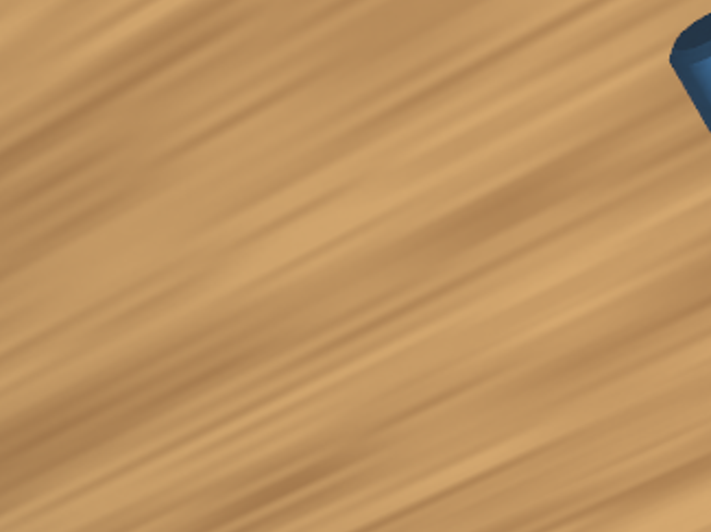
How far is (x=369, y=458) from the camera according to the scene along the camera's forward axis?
0.137 m

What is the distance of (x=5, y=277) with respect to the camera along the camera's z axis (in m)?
0.130

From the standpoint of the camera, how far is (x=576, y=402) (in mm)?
131

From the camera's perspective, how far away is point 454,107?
0.117 m

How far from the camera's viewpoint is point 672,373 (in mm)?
129

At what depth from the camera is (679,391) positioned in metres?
0.130

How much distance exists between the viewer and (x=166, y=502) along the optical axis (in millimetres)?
142

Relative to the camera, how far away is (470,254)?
0.124 metres

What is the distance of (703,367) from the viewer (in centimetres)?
12.8
